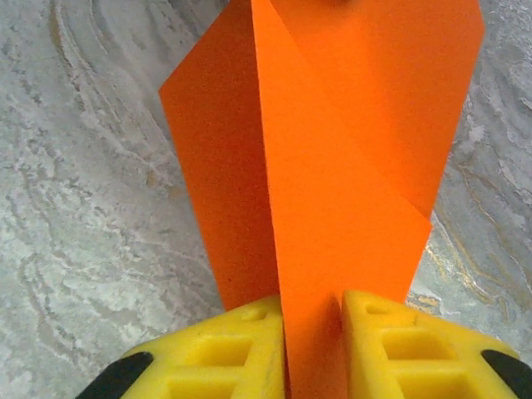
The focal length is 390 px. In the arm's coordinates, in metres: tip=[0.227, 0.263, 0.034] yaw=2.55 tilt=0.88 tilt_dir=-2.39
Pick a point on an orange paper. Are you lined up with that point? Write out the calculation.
Orange paper: pixel (313, 190)
Where the gripper would land if lowered straight down: (318, 311)
Error right in the picture ≈ -0.005 m
Error up in the picture ≈ 0.025 m
Picture right, in the arm's axes = (cos(yaw), sin(yaw)) = (cos(2.55), sin(2.55)) = (-0.830, 0.558)
Picture up, in the arm's axes = (-sin(yaw), cos(yaw)) = (-0.558, -0.830)
Move = error right * picture right + error up * picture up = -0.005 * (-0.830, 0.558) + 0.025 * (-0.558, -0.830) = (-0.010, -0.024) m
Target = tip + move = (0.227, 0.263) + (-0.010, -0.024) = (0.217, 0.239) m
Length of the move = sqrt((-0.010)^2 + (-0.024)^2) = 0.026 m
Lined up (within 0.02 m)? 0.026 >= 0.02, so no
